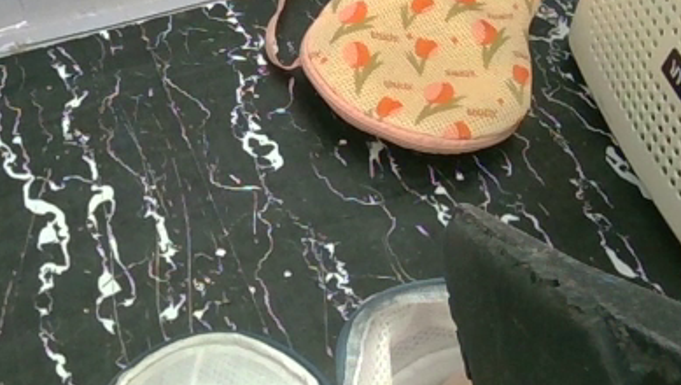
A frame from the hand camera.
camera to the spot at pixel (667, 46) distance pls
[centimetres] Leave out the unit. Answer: 51.6
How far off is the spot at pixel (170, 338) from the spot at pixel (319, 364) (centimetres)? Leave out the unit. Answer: 9.5
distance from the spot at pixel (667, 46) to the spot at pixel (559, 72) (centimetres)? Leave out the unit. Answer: 14.9
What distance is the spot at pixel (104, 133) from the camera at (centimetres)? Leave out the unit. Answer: 57.9
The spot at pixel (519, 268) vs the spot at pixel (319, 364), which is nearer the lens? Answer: spot at pixel (519, 268)
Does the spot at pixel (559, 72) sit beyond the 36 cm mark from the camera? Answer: yes
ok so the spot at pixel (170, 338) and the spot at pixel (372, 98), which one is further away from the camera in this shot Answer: spot at pixel (372, 98)
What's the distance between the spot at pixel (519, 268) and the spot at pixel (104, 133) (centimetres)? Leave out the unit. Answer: 51.2
